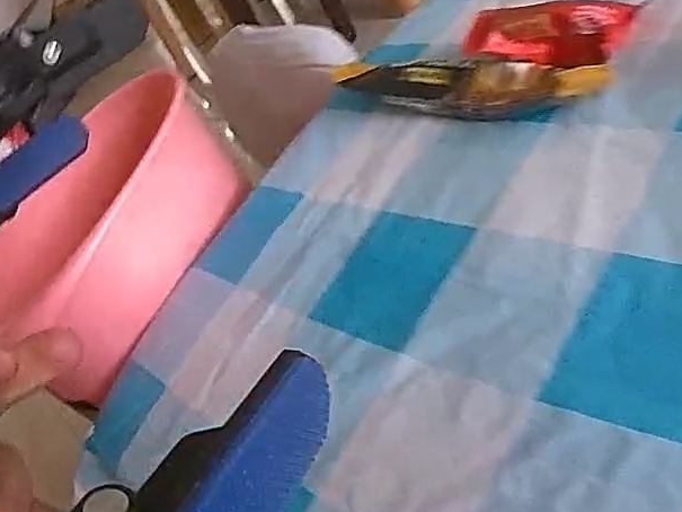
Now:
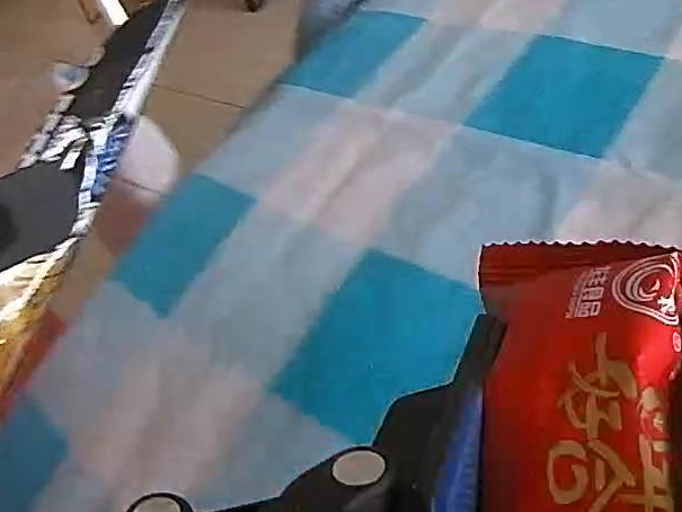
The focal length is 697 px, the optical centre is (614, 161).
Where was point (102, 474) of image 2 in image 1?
[331, 197]
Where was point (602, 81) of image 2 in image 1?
out of view
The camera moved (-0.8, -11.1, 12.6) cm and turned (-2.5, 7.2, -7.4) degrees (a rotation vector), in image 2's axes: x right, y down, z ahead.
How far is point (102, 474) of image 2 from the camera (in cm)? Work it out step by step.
In image 1: (331, 197)
Lens distortion: too large to triangulate
Depth: about 15.3 cm
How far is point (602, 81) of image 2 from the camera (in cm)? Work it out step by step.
In image 1: out of view, so can't triangulate
Depth: about 24.9 cm
